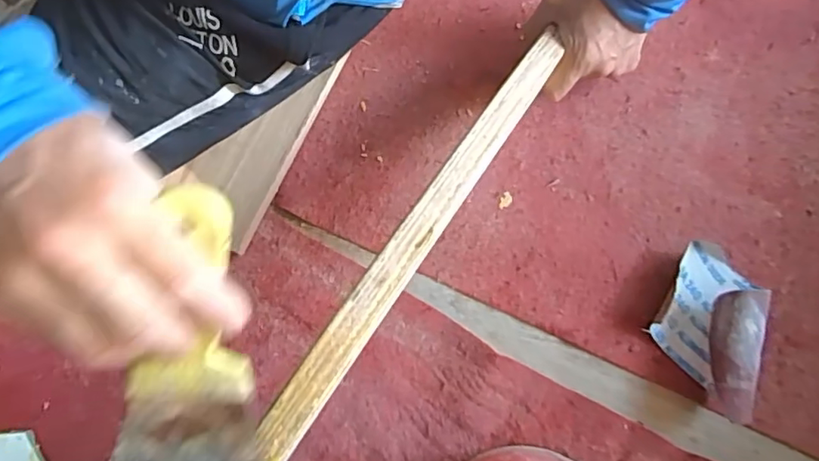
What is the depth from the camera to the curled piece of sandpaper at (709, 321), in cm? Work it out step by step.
Edges: (766, 289), (710, 408)
True size parallel to the image plane ≈ 10.9 cm
Size in pixels = √((766 - 710)² + (408 - 289)²) = 132 px
Focal length ≈ 560 px
Depth = focal length × true size / size in pixels = 560 × 10.9 / 132 = 46.2 cm
